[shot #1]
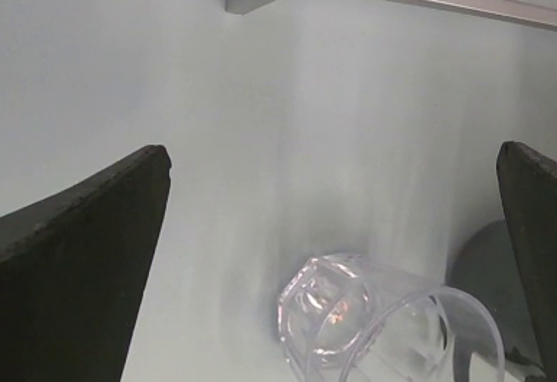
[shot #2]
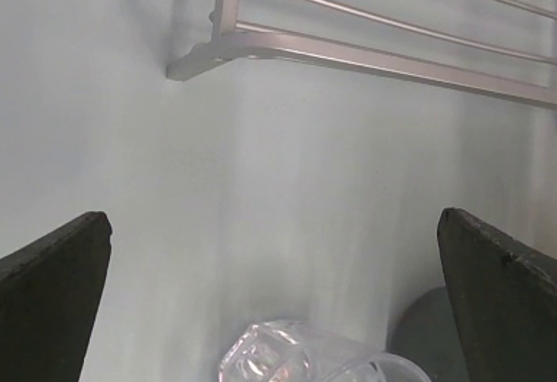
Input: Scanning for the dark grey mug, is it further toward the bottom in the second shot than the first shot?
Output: yes
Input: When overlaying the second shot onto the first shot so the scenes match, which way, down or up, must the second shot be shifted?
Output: up
